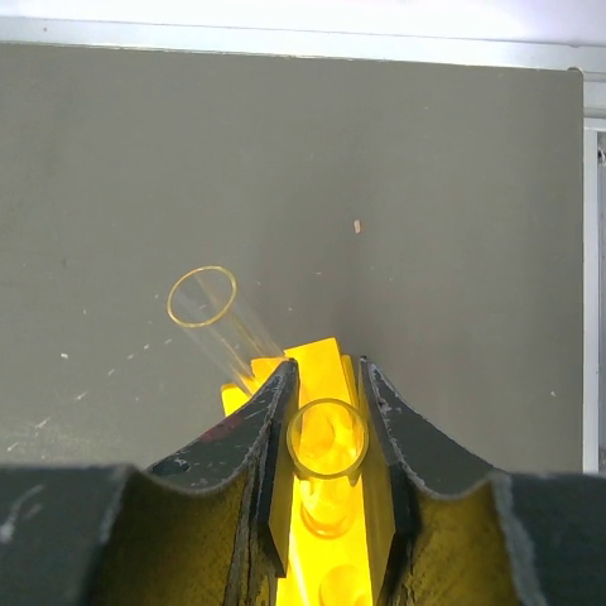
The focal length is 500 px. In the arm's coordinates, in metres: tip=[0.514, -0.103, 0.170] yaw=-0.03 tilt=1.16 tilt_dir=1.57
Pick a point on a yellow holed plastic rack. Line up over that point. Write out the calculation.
Yellow holed plastic rack: at (327, 562)
Spot straight below the gripper: (341, 397)
Offset right in the image: about -0.005 m
Offset up in the image: about -0.062 m
Image right, in the arm's axes = (cos(yaw), sin(yaw)) = (cos(-0.03), sin(-0.03)) = (1.000, -0.030)
Image up, in the arm's axes = (-sin(yaw), cos(yaw)) = (0.030, 1.000)
Move = offset right * image right + offset up * image up = -0.005 * (1.000, -0.030) + (-0.062) * (0.030, 1.000) = (-0.007, -0.062) m
Target = tip + move = (0.514, -0.103) + (-0.007, -0.062) = (0.507, -0.165) m
Distance to move = sqrt((-0.007)^2 + (-0.062)^2) = 0.062 m
Lined up before the move (within 0.02 m)? 0.062 >= 0.02, so no
